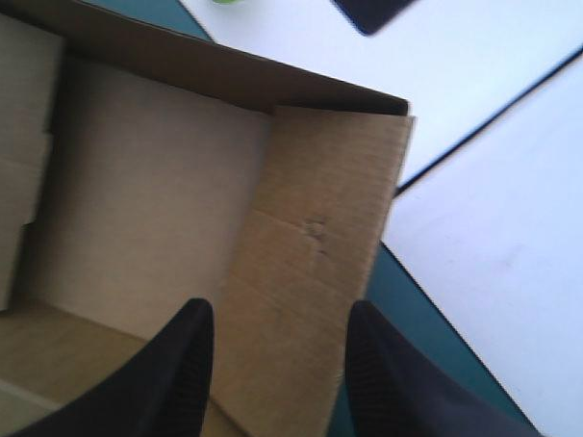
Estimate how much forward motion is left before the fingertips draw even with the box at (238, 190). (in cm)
Approximately 22.7 cm

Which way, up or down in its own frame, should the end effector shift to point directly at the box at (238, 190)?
Down

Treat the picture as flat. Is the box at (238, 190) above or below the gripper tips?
Above

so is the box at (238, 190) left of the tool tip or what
Yes

